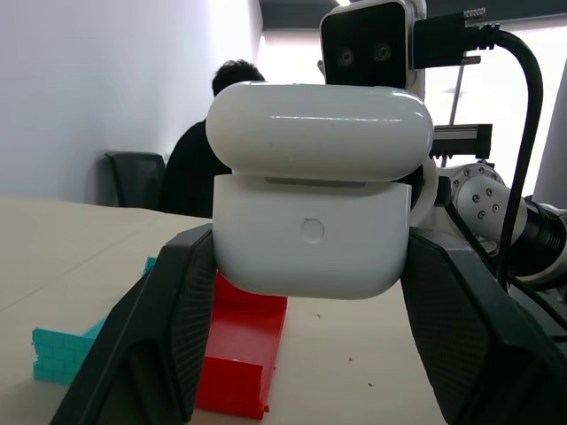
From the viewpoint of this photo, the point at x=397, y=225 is 86 mm away.
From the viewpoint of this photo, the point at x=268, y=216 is 86 mm away.
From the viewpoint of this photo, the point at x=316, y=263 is 85 mm away.
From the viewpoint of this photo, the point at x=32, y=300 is 326 mm away.
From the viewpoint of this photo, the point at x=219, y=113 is 78 mm away.
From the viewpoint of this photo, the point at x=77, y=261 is 428 mm away.
